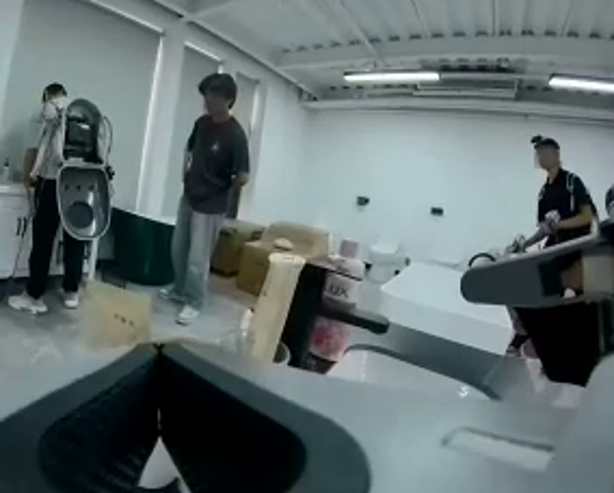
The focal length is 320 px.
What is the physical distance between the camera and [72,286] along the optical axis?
1.785 metres

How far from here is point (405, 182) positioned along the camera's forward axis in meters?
5.026

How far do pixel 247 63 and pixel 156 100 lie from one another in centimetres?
174.3

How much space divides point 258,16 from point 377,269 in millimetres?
3597

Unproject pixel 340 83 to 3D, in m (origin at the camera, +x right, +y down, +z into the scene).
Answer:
(0.682, -2.552, 5.133)

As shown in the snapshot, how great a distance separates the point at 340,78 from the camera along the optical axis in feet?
16.258

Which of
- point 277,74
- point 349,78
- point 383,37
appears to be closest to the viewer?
point 383,37

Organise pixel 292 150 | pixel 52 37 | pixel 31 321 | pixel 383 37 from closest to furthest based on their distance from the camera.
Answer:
pixel 31 321
pixel 52 37
pixel 383 37
pixel 292 150

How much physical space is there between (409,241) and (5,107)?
517.8 centimetres

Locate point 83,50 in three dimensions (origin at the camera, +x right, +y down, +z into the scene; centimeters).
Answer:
(-182.2, -173.5, 204.6)

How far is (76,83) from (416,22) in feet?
11.515

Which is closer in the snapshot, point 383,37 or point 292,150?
point 383,37

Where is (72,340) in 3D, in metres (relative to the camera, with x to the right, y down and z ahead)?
(-1.247, 0.601, 1.512)

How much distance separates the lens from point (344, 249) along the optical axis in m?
0.606

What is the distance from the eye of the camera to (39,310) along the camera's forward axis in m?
1.581

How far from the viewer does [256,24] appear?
11.206 ft

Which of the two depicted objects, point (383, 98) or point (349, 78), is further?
point (383, 98)

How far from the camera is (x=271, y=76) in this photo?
4659mm

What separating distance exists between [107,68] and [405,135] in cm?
416.8

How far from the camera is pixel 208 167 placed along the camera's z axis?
2.020 m

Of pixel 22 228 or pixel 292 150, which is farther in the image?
pixel 292 150

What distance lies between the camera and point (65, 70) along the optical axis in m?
1.950

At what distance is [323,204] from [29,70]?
463.3 cm
